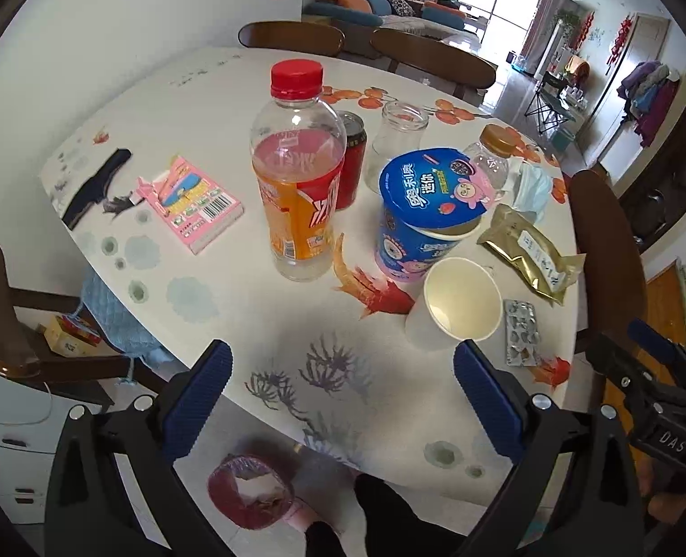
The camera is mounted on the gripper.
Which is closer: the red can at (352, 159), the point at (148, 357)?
the red can at (352, 159)
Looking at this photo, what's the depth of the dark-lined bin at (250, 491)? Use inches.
26 in
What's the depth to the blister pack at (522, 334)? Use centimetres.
28 cm
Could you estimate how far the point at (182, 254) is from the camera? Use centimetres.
29 cm
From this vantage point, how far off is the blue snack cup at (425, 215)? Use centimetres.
20 cm
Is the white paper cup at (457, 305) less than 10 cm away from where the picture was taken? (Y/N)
N
